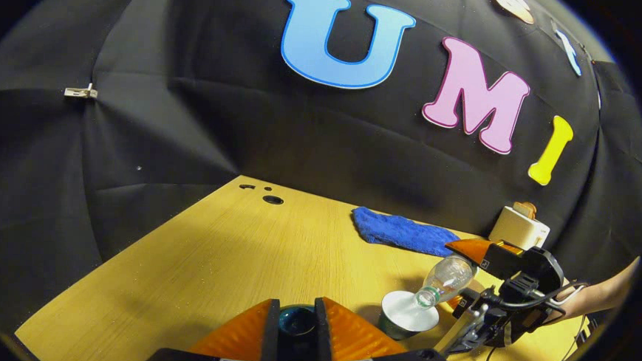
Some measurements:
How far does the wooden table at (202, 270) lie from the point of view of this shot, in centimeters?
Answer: 25 cm
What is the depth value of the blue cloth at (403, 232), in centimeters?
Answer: 54 cm
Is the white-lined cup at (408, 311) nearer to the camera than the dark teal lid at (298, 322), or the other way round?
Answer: the dark teal lid
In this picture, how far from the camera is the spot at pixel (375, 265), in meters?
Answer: 0.40 m
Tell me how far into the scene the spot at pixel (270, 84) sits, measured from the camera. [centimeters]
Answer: 55 cm
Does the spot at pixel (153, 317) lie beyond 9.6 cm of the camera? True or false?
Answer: true
